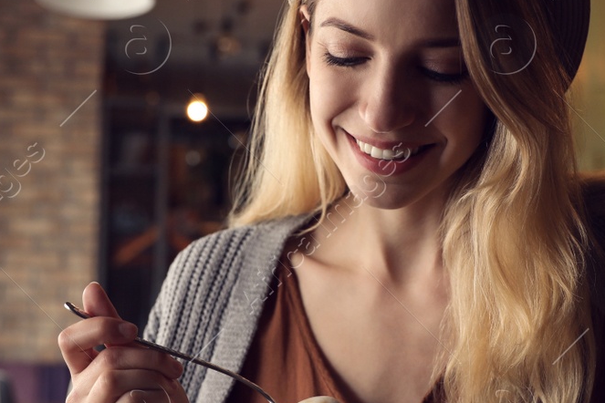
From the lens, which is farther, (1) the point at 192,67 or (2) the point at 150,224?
(1) the point at 192,67

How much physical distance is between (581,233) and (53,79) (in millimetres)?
5144

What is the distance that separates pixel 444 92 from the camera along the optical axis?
1023 millimetres

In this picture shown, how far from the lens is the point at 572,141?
3.80 feet

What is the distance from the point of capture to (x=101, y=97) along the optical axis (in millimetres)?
5989

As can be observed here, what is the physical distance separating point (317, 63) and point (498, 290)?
0.28 metres

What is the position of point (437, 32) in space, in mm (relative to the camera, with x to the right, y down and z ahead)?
(124, -155, 1012)

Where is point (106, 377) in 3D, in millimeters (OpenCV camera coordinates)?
(-139, 125, 780)

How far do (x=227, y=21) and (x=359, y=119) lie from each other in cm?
685

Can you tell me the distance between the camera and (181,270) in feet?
4.09

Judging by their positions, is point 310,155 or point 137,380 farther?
point 310,155

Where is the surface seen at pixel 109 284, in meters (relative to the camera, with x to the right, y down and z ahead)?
(-1.20, 0.52, 6.87)

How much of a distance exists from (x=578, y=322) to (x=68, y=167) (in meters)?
5.05

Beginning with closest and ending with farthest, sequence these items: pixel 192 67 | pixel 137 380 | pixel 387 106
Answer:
pixel 137 380, pixel 387 106, pixel 192 67

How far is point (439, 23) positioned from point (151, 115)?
6389mm

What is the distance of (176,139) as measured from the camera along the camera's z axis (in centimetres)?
736

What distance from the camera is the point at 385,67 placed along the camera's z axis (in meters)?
0.99

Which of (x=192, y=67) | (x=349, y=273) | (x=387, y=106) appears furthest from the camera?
(x=192, y=67)

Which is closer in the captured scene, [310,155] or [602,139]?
[310,155]

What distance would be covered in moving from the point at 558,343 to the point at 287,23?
0.45m

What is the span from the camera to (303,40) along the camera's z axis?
3.97ft

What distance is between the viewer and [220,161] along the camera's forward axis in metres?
7.38

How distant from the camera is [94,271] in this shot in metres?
5.90
